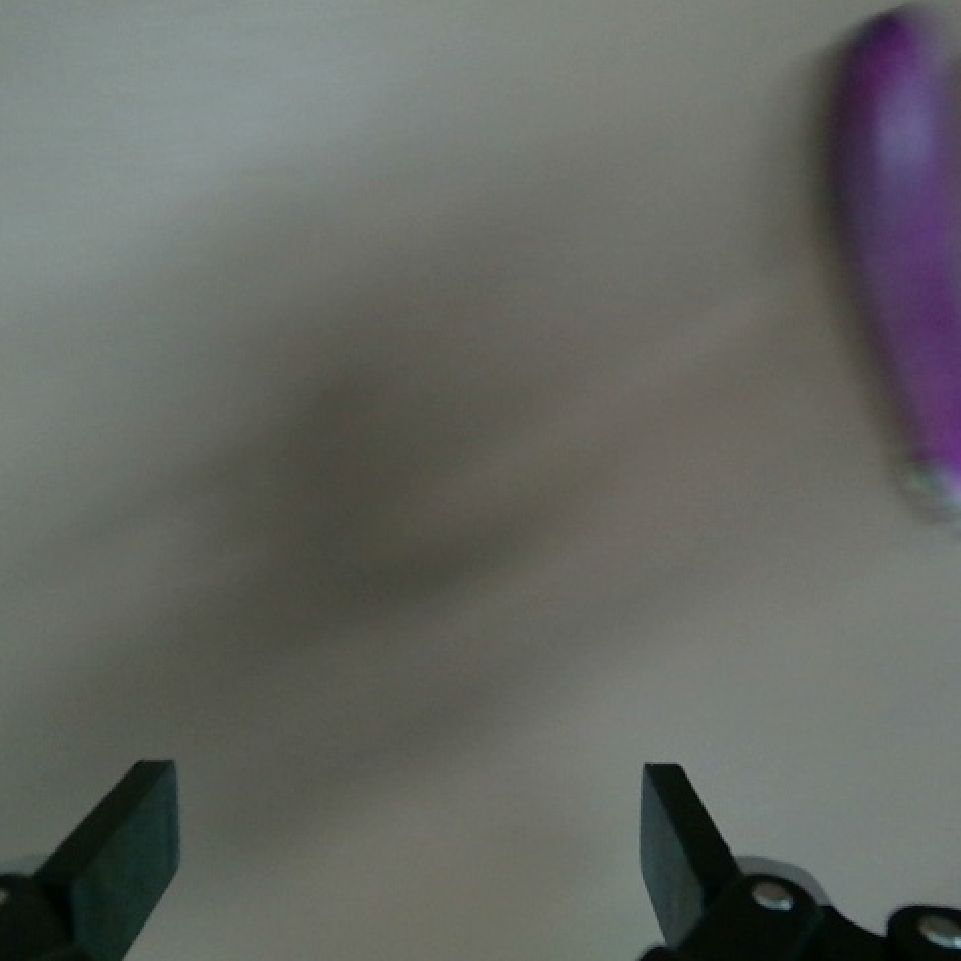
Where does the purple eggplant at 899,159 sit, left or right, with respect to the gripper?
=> Right, no doubt.
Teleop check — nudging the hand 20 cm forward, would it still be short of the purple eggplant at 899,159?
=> Nope.
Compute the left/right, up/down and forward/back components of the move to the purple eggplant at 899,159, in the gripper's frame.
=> Move 16.5 cm right, 16.7 cm up and 12.8 cm forward.
